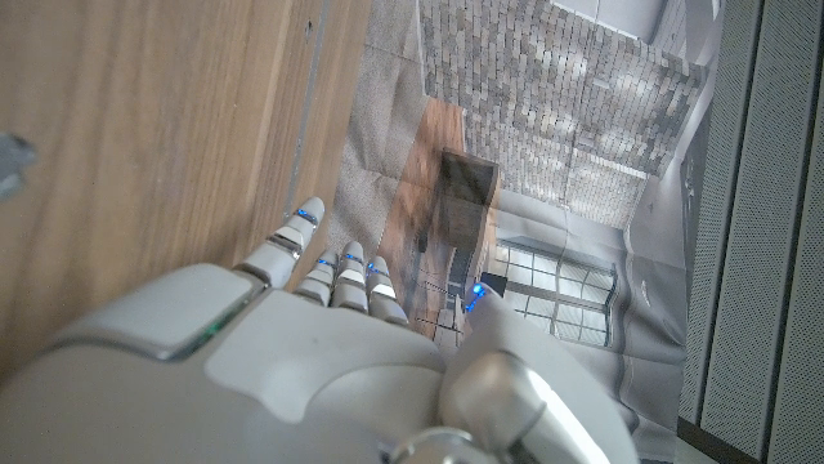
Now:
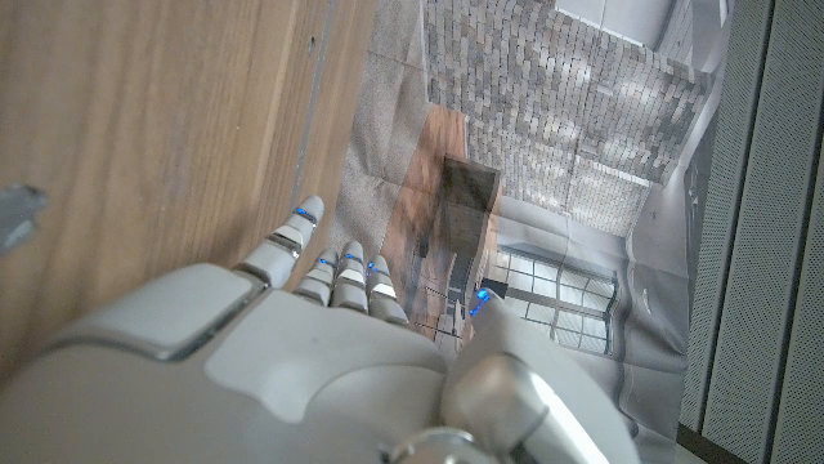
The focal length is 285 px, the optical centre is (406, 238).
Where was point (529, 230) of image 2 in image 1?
[528, 223]
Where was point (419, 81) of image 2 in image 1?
[416, 75]
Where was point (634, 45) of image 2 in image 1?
[629, 39]
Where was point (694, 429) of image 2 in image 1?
[693, 420]
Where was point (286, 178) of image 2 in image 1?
[284, 165]
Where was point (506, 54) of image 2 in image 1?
[502, 48]
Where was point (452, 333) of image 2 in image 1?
[452, 327]
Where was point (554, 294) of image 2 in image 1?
[554, 287]
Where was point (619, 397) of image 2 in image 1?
[619, 389]
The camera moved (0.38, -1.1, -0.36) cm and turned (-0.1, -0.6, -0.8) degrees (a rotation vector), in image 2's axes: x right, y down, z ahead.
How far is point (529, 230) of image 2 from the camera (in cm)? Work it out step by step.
Same point in image 1: (528, 223)
Lens distortion: small
Without the rotation = (528, 223) rotated by (0.1, 0.6, 0.8) degrees = (532, 224)
Parallax in y = 224 - 230 = -6 px, too small to triangulate
Estimated depth ≈ 59.7 cm
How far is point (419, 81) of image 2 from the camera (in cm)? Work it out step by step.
Same point in image 1: (416, 75)
Lens distortion: small, but non-square pixels can throw off triangulation
Estimated depth ≈ 57.3 cm
